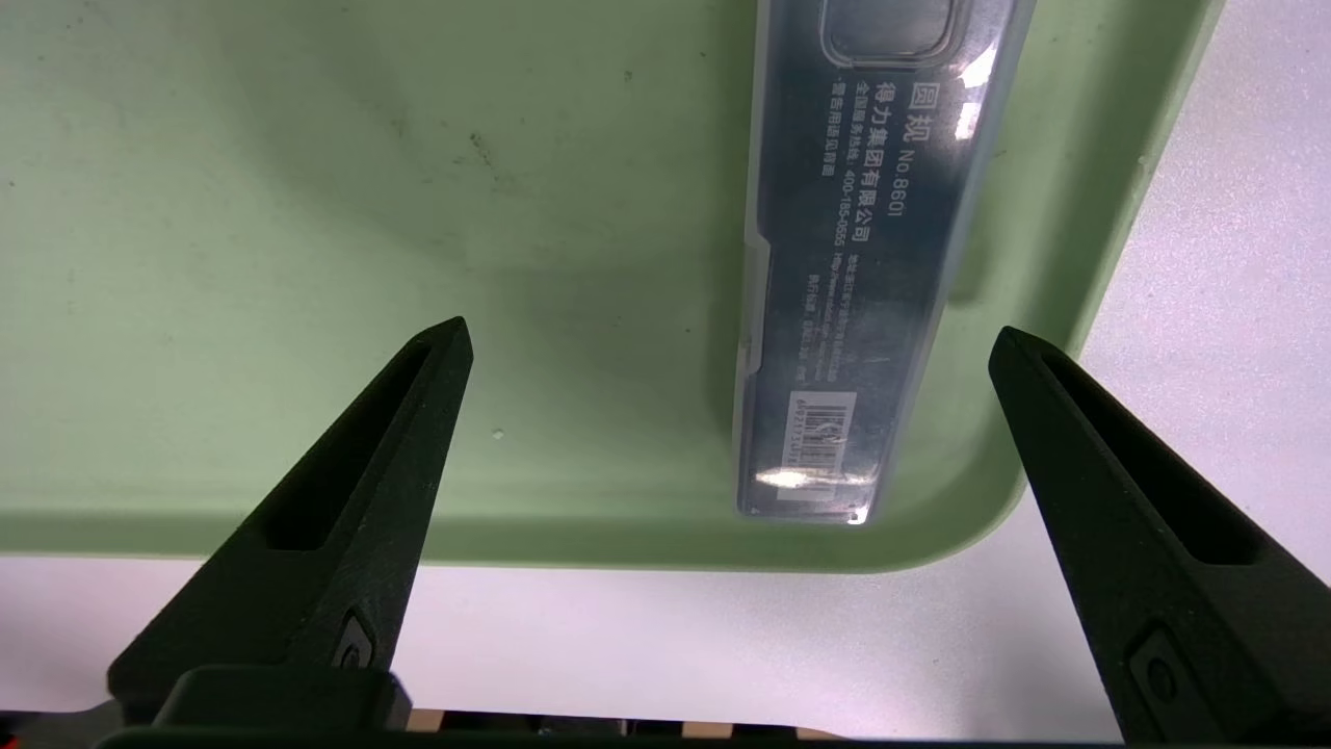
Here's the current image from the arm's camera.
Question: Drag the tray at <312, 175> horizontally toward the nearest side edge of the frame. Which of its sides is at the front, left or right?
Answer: left

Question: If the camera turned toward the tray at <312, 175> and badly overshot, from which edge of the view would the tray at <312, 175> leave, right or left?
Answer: right

